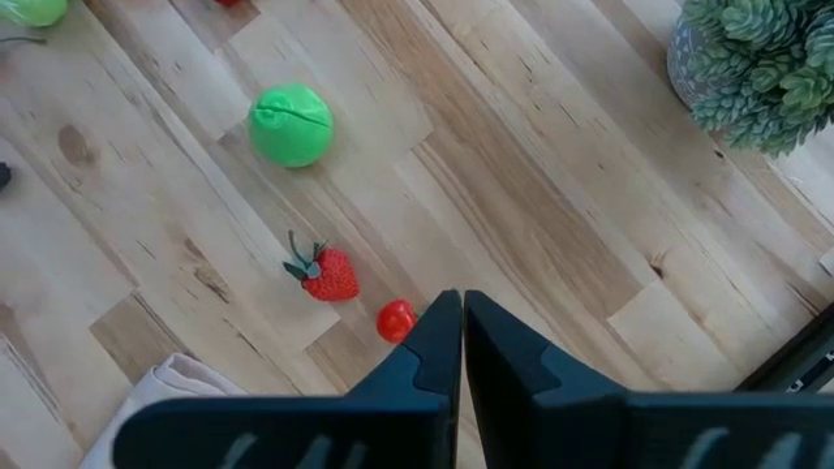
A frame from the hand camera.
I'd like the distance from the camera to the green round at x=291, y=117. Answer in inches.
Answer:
9.0 inches
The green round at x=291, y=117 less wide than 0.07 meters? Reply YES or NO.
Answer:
YES
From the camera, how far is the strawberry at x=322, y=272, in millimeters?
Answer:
254 millimeters
